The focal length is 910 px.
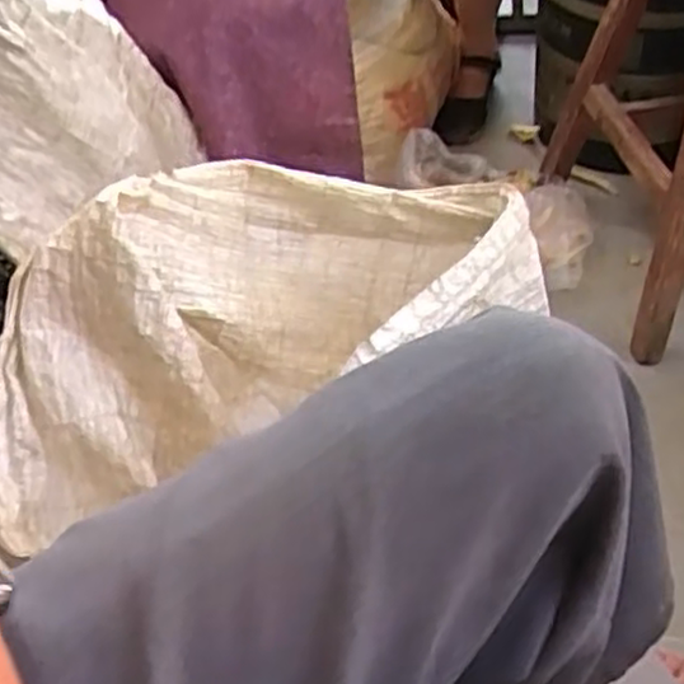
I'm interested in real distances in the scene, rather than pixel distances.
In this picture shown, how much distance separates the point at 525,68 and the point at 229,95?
0.69 meters

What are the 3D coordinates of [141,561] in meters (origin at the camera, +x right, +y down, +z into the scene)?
(-0.074, 0.082, 0.343)

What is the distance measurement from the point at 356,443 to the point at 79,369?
266mm

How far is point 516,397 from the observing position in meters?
0.37

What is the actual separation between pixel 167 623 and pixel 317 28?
90.9cm

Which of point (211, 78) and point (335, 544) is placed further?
point (211, 78)

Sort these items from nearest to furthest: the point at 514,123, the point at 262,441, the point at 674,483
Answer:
the point at 262,441, the point at 674,483, the point at 514,123

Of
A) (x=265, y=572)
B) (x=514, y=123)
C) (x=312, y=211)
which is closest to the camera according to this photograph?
(x=265, y=572)

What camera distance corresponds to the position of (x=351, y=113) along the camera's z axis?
3.860 ft

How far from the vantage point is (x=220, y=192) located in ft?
2.09

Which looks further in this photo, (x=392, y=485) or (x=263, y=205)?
(x=263, y=205)

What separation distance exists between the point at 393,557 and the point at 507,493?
54 mm

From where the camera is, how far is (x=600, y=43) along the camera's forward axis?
1.14 m

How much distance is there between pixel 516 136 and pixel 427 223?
2.826ft

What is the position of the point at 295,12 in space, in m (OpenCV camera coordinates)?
(-0.053, -0.388, 1.095)

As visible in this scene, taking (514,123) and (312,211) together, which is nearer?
(312,211)

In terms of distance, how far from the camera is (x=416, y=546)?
0.35m

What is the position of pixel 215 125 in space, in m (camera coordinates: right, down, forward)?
(-0.162, -0.279, 1.204)

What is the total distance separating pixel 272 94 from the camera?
46.30 inches

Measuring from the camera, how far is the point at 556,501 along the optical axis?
368 mm

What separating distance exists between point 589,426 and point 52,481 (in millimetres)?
348

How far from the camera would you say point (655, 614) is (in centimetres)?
59.3

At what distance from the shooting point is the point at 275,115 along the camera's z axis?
3.900 feet
